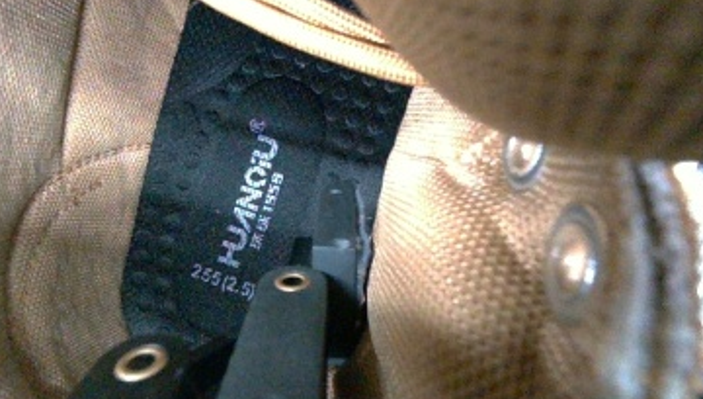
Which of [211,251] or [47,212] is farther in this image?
[211,251]

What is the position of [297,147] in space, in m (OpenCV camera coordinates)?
(-0.016, -0.016, 0.130)

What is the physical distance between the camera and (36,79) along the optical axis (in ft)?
0.276

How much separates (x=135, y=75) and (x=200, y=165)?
1.27 inches

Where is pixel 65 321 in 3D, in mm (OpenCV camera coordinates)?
(-66, 28, 97)

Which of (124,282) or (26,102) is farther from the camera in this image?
(124,282)

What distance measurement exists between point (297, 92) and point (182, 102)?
0.114 feet

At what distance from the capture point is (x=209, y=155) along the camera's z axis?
0.129m

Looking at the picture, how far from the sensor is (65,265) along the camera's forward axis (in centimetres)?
9.8

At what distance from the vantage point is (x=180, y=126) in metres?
0.127

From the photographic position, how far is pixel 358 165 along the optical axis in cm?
12.9

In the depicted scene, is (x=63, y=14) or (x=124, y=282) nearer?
(x=63, y=14)

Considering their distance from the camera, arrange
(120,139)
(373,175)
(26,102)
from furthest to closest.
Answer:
(373,175) > (120,139) > (26,102)

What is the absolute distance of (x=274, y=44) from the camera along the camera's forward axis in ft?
0.412

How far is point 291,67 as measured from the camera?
12.7 centimetres

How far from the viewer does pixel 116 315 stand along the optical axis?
11.3 cm

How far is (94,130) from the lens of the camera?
100 millimetres

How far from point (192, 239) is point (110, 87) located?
50 mm

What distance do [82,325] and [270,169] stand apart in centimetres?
6.3

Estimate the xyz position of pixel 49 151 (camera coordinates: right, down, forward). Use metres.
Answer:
(-0.067, -0.011, 0.092)

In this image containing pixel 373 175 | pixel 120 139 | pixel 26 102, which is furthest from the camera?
pixel 373 175

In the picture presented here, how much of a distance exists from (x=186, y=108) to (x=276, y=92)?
0.027 metres
